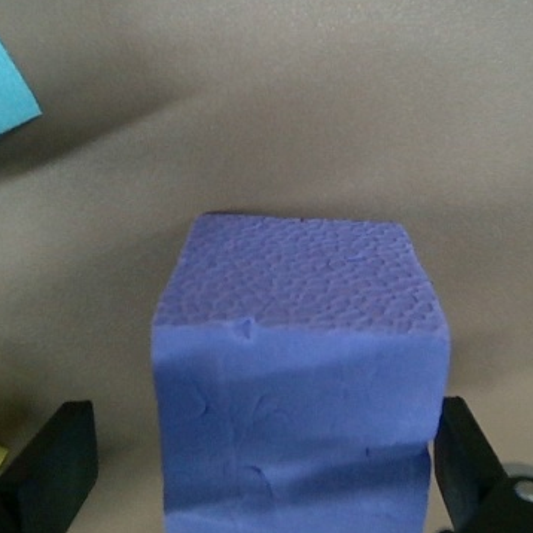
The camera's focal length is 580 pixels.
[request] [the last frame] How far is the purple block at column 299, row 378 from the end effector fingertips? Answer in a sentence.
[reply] The purple block at column 299, row 378 is 5.5 cm away.
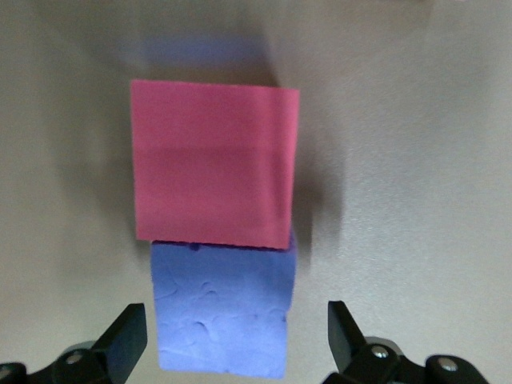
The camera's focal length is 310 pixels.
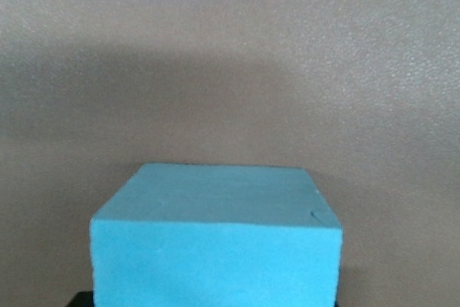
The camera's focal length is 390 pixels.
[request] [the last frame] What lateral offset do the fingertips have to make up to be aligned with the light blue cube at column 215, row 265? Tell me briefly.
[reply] Something like 0.7 cm right.
